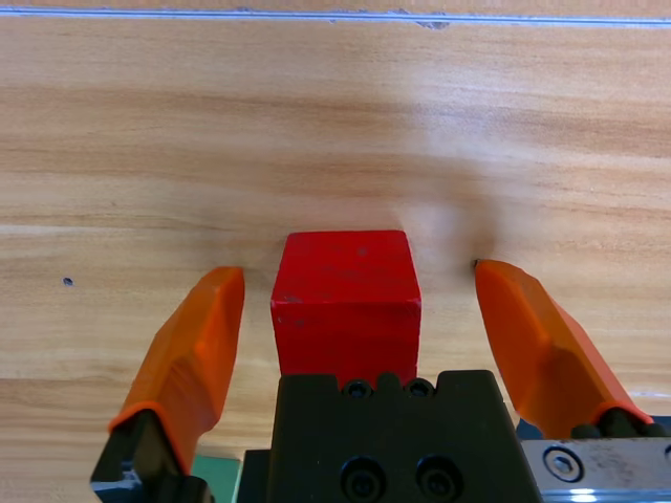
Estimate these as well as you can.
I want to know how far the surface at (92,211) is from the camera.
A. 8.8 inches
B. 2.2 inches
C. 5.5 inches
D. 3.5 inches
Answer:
C.
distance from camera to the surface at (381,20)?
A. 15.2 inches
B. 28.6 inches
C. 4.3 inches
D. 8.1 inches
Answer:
C.
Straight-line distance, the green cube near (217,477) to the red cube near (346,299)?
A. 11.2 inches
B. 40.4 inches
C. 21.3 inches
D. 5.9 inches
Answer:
D.
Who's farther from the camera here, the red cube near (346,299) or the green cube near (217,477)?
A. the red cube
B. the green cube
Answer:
B.
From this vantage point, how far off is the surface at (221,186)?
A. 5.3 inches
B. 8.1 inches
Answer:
A.
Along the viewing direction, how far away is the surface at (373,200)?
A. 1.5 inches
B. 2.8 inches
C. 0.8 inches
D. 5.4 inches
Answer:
D.
